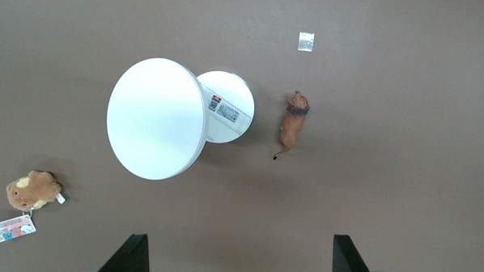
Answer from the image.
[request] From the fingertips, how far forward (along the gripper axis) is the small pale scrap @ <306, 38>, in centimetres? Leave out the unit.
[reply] 37.1
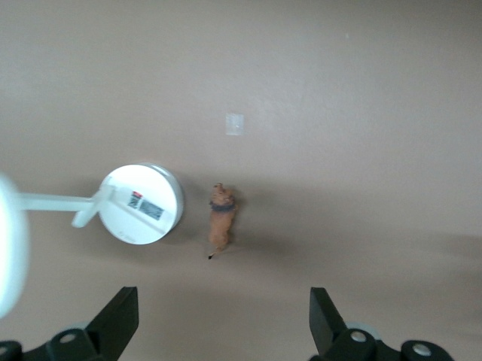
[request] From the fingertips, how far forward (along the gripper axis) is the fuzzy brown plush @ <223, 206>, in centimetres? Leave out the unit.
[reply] 20.7
